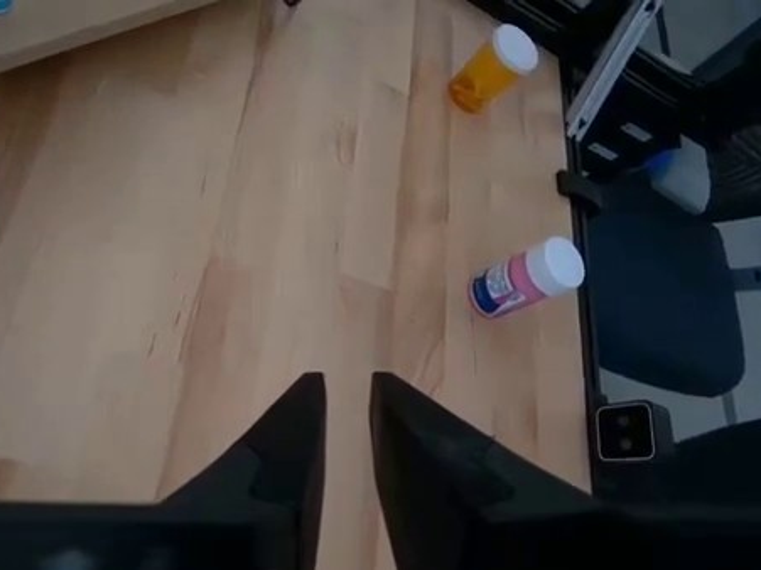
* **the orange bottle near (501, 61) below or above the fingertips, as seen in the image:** Above.
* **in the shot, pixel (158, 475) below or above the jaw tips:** Below.
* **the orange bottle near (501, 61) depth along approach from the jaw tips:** 40 cm.
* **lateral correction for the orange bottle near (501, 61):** Right.
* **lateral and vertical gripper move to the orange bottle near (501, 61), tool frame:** 15 cm to the right; 9 cm up.
